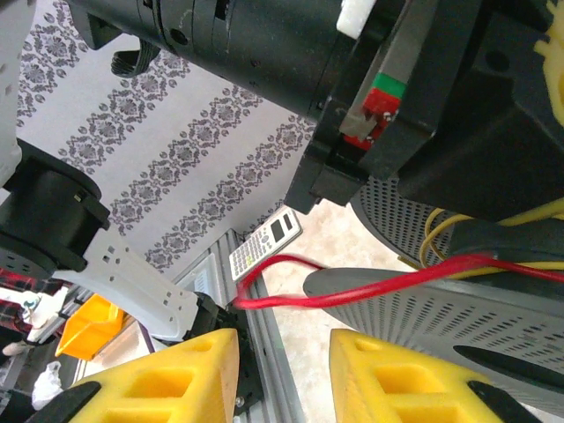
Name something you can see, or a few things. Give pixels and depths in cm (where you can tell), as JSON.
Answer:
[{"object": "red cable", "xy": [291, 298]}, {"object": "flange", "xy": [458, 322], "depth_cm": 11.1}]

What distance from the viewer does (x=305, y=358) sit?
0.482 m

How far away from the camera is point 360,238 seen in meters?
0.543

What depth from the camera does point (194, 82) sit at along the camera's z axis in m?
0.639

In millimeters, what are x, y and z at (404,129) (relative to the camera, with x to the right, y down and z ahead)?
(25, -17, 69)

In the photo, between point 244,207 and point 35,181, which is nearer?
point 35,181

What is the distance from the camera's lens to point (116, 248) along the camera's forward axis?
35.3cm

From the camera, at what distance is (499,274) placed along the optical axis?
128 mm

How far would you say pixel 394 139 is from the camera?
7.3 centimetres

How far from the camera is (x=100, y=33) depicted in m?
0.129

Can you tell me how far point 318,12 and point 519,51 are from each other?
0.050m

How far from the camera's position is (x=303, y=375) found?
46.7 cm

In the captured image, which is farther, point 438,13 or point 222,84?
point 222,84

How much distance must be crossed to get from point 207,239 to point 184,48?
0.741 m

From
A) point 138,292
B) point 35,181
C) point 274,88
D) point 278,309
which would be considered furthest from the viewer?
point 278,309

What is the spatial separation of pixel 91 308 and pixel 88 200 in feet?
2.544

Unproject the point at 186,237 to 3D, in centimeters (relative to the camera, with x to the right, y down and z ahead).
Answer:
(-22.4, 5.2, 80.9)

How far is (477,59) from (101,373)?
10.7cm
